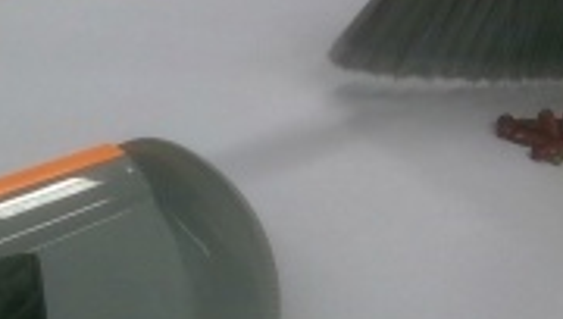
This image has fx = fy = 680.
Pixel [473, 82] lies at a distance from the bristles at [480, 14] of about 4 cm.
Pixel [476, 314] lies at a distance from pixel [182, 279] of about 9 cm.
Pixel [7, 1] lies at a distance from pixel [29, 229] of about 19 cm.
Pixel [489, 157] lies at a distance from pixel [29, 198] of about 18 cm.
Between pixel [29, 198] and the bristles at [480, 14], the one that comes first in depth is pixel [29, 198].
